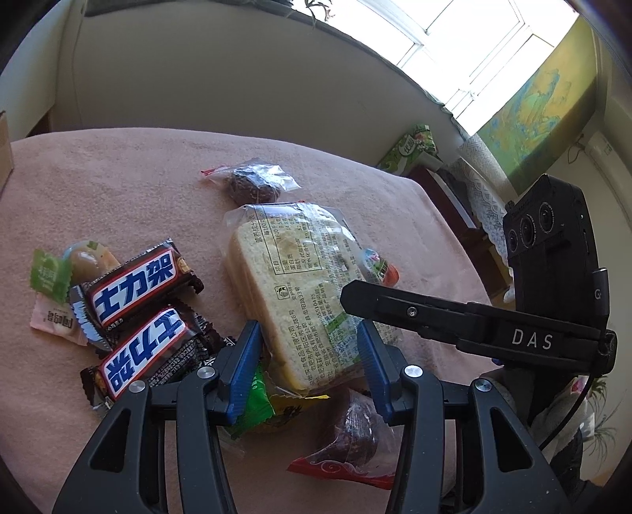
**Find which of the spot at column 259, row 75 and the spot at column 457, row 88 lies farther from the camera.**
spot at column 457, row 88

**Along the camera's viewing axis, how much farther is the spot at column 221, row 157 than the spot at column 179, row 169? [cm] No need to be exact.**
3

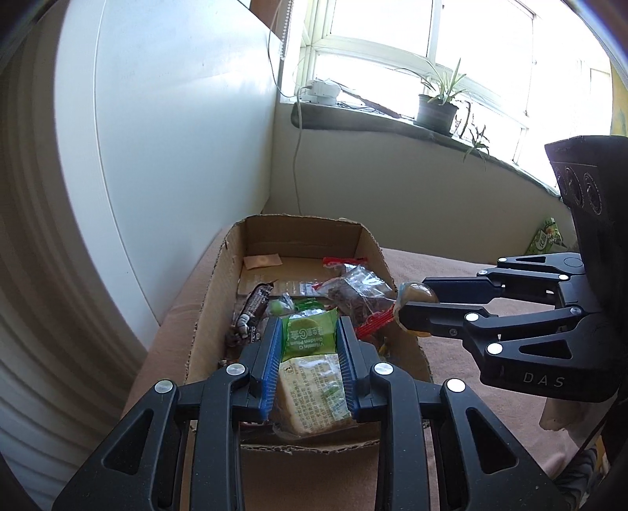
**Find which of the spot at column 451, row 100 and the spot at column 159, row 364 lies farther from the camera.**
spot at column 451, row 100

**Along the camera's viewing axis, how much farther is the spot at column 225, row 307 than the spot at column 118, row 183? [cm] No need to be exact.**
9

